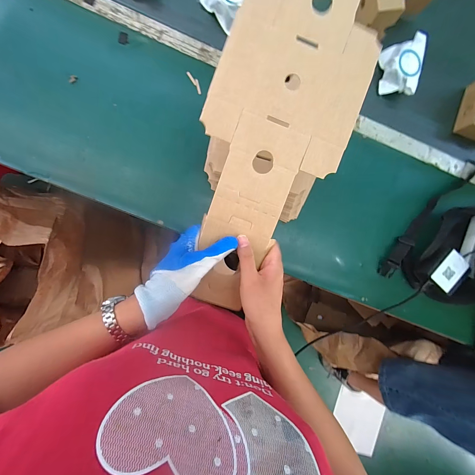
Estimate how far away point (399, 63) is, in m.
0.54
